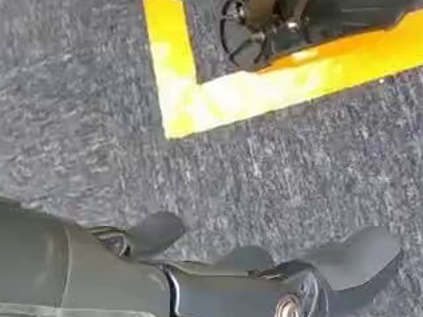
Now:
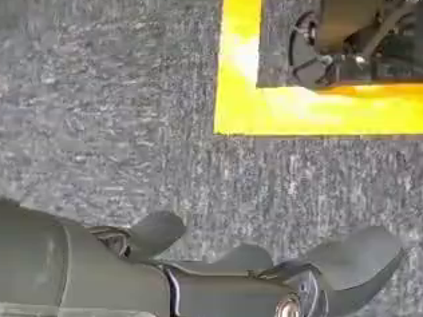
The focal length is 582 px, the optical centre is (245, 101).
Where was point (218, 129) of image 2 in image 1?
[170, 134]
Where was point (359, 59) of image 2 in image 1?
[291, 24]
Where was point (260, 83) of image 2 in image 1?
[200, 79]
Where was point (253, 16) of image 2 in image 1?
[177, 19]
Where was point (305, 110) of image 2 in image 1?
[251, 92]
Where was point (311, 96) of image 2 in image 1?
[252, 78]
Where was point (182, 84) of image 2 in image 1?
[124, 102]
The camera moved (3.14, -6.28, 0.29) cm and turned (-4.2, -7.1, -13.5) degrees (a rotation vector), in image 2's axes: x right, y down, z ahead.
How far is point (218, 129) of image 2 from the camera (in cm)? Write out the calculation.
Match in image 1: (170, 134)
Lens distortion: small
With the camera's turn undone = (170, 134) rotated by (4.2, 7.1, 13.5) degrees = (241, 82)
Shift in y = 82 - 129 = -47 px
Pixels from centre = 82 - 101 = -19 px
Depth = (focal length * move down - pixels from centre * move ahead) / shift = (582 * (-6.28) - (-19) * 0.29) / (-47) = (-3654.96 - (-5.51)) / (-47) = -3649.45 / (-47) = 77.6 cm
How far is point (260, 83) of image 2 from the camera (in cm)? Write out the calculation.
Match in image 1: (200, 79)
Lens distortion: small
With the camera's turn undone = (200, 79) rotated by (4.2, 7.1, 13.5) degrees = (283, 35)
Shift in y = 35 - 83 = -48 px
Pixels from centre = 35 - 101 = -66 px
Depth = (focal length * move down - pixels from centre * move ahead) / shift = (582 * (-6.28) - (-66) * 0.29) / (-48) = (-3654.96 - (-19.14)) / (-48) = -3635.82 / (-48) = 75.7 cm
